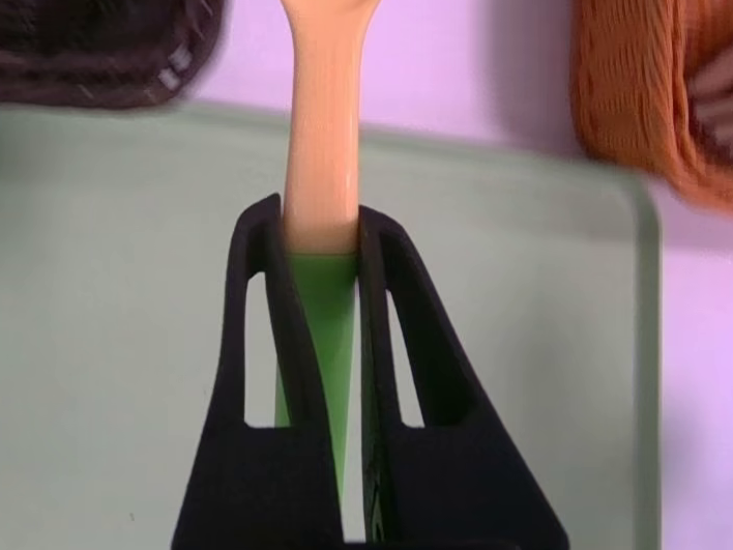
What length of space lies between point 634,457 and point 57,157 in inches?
14.09

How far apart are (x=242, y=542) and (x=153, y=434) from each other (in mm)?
233

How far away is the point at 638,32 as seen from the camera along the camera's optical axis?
0.34 meters

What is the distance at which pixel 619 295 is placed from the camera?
420mm

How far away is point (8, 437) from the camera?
25.6 cm

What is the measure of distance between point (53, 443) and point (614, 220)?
1.090ft

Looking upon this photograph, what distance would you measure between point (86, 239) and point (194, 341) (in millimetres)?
65

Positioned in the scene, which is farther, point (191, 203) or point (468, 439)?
point (191, 203)

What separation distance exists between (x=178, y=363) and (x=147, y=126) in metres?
0.11

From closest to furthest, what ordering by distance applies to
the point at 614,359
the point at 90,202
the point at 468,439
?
the point at 468,439, the point at 90,202, the point at 614,359

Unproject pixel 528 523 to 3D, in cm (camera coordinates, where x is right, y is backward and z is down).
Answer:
(1.7, -7.6, 2.7)

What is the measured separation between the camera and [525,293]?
1.268 feet

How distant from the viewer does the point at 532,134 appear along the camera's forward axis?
397 millimetres

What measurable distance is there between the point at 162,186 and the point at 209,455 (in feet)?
0.76

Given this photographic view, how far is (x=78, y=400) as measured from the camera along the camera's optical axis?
270 millimetres

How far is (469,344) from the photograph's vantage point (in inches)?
14.46

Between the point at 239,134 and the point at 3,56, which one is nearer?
the point at 3,56

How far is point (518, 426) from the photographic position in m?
0.38

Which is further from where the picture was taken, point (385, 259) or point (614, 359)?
point (614, 359)

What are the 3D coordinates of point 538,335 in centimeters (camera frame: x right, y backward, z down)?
(9.3, -39.0, 3.3)

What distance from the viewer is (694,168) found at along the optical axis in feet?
1.12

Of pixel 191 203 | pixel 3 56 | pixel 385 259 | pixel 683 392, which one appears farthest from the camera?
pixel 683 392

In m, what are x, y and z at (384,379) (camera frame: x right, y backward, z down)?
(0.002, -0.090, 0.014)
